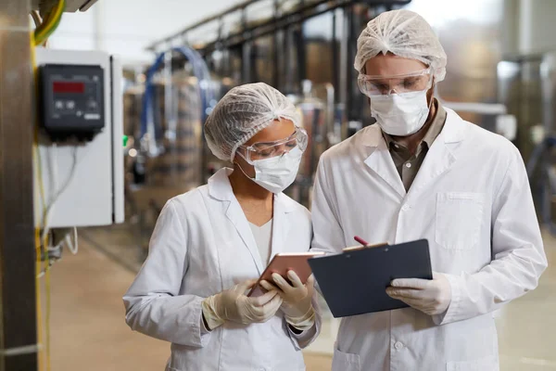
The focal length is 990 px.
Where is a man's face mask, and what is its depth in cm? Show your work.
Position in the image: (398, 100)
Endpoints: (358, 83), (428, 112)
Apparent span = √((428 − 358)² + (112 − 83)²) = 76 px
Real span ≈ 16.8 cm
Depth = focal length × real span / apparent span = 990 × 16.8 / 76 = 218.8 cm
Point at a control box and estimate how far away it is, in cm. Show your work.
Position in the image: (70, 159)
Endpoints: (78, 51), (80, 225)
Apparent span = √((80 − 78)² + (225 − 51)²) = 174 px
Real span ≈ 32.8 cm
Depth = focal length × real span / apparent span = 990 × 32.8 / 174 = 186.6 cm
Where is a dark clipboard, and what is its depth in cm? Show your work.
Position in the image: (369, 276)
Endpoints: (321, 290), (430, 258)
Apparent span = √((430 − 321)² + (290 − 258)²) = 114 px
Real span ≈ 22.8 cm
Depth = focal length × real span / apparent span = 990 × 22.8 / 114 = 198.0 cm
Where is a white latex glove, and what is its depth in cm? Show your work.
Position in the image: (240, 306)
Endpoints: (203, 310), (281, 301)
Apparent span = √((281 − 203)² + (310 − 301)²) = 79 px
Real span ≈ 16.1 cm
Depth = focal length × real span / apparent span = 990 × 16.1 / 79 = 201.8 cm
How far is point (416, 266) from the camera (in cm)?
198.4
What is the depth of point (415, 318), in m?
2.151
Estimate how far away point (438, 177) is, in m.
2.173
